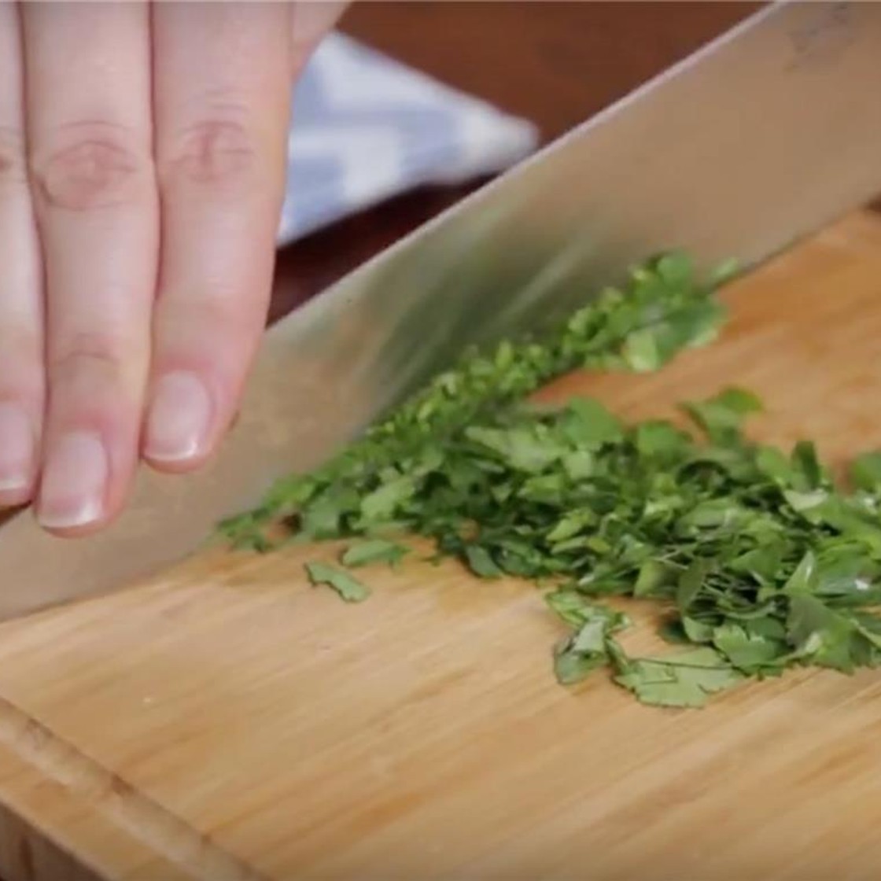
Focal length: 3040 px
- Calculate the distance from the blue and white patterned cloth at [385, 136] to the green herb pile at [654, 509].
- roughly 173 mm
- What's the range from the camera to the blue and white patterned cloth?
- The depth is 665 mm.
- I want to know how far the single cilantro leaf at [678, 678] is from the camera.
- The camera is 496 mm from the single cilantro leaf at [678, 678].
